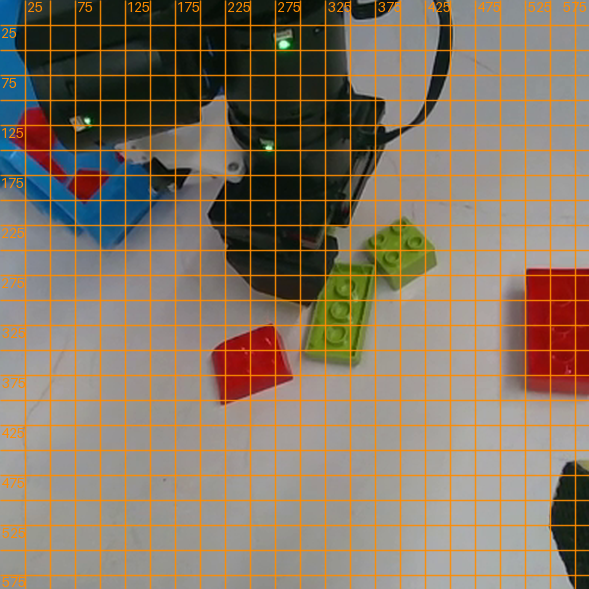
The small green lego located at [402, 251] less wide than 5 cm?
Yes.

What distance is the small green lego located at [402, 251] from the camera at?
35.9 cm.

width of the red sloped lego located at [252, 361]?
4.6 cm.

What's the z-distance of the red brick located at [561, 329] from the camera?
30.0 cm.

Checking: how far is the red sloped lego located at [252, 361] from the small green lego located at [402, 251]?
11.2 cm.

